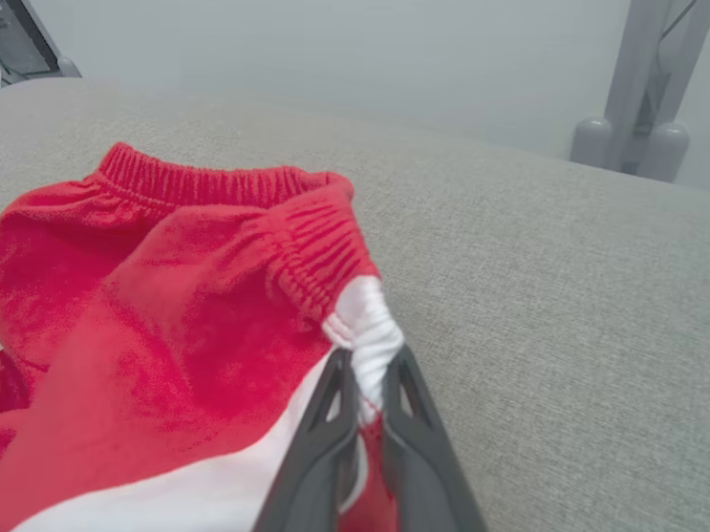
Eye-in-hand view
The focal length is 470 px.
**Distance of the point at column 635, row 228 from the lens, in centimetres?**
about 24.7 centimetres

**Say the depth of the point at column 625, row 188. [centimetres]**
about 27.6 centimetres

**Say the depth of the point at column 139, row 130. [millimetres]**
about 408 millimetres

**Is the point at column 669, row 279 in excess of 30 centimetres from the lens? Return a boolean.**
false

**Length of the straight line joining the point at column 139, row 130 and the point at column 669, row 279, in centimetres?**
about 39.7 centimetres

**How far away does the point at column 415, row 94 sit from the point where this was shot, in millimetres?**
about 641 millimetres

